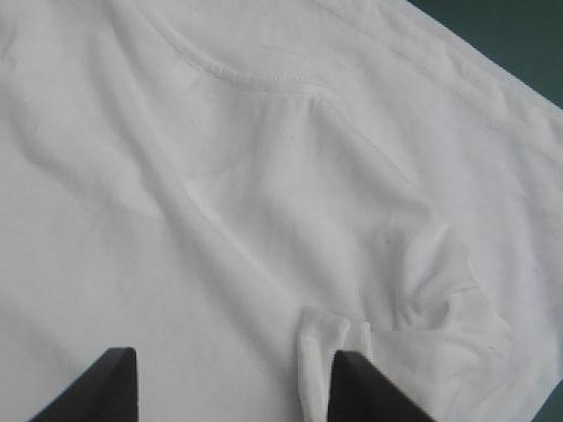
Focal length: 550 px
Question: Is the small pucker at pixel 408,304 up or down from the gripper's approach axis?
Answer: Down

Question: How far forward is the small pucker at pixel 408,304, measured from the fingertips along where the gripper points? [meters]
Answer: About 0.133 meters

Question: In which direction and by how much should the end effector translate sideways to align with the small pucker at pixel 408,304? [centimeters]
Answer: Right 8.4 centimeters

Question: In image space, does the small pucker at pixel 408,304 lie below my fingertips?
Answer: No

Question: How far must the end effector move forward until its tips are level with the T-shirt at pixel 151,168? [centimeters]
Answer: About 19.8 centimeters

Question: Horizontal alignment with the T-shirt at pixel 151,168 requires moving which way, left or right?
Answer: Left

